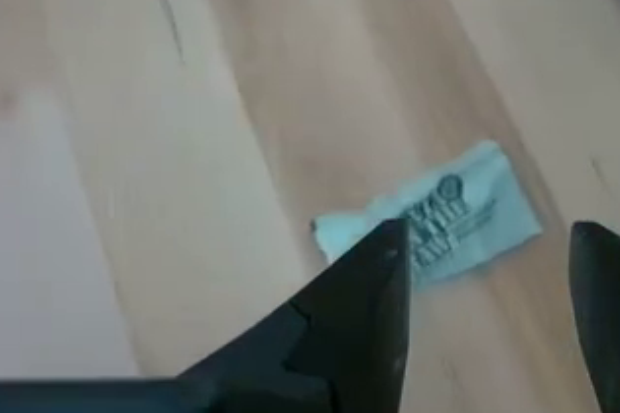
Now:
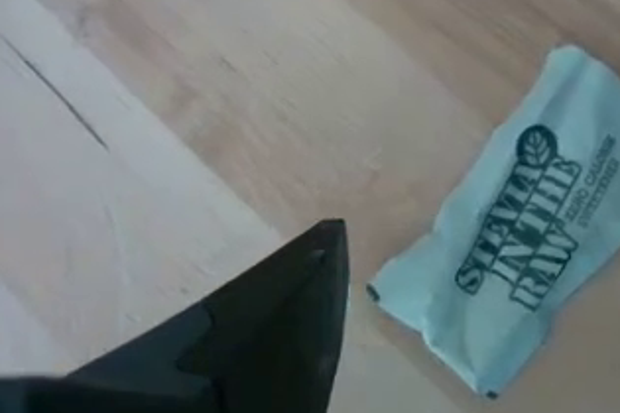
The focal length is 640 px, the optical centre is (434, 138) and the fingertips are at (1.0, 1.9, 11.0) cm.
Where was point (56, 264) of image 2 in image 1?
[105, 108]
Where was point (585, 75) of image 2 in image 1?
[495, 161]
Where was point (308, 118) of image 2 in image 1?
[318, 106]
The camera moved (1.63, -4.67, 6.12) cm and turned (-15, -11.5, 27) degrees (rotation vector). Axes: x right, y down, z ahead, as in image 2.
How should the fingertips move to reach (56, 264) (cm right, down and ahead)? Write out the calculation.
In image 1: (105, 108)
Lens distortion: small
Without the rotation = (105, 108) rotated by (15, 11.5, -27) degrees = (229, 67)
Parallax in y = 67 - 264 = -197 px
Pixels from centre = 67 - 138 = -71 px
Depth = (focal length * move down - pixels from centre * move ahead) / parallax = (640 * (-4.67) - (-71) * 6.12) / (-197) = (-2988.8 - (-434.52)) / (-197) = -2554.28 / (-197) = 13.0 cm
Right of the camera = (x - centre x) * depth / focal length = (56 - 434) * 13.0 / 640 = -7.7 cm
Down from the camera = (y - centre y) * depth / focal length = (264 - 138) * 13.0 / 640 = 2.6 cm
From the fingertips = (right, down, depth) - fingertips = (-7.7, 2.6, 13.0) - (1.0, 1.9, 11.0) = (-8.7, 0.7, 2.0) cm
Is that point where the fingertips would close? no
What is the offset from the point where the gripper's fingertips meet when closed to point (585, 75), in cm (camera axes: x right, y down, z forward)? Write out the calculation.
In image 1: (495, 161)
Lens distortion: small
Without the rotation = (495, 161) rotated by (15, 11.5, -27) degrees = (592, -70)
Parallax in y = -70 - 75 = -145 px
Pixels from centre = -70 - 138 = -208 px
Depth = (focal length * move down - pixels from centre * move ahead) / parallax = (640 * (-4.67) - (-208) * 6.12) / (-145) = (-2988.8 - (-1272.96)) / (-145) = -1715.84 / (-145) = 11.8 cm
Right of the camera = (x - centre x) * depth / focal length = (585 - 434) * 11.8 / 640 = 2.8 cm
Down from the camera = (y - centre y) * depth / focal length = (75 - 138) * 11.8 / 640 = -1.2 cm
From the fingertips = (right, down, depth) - fingertips = (2.8, -1.2, 11.8) - (1.0, 1.9, 11.0) = (1.8, -3.1, 0.8) cm
Is that point where the fingertips would close? no
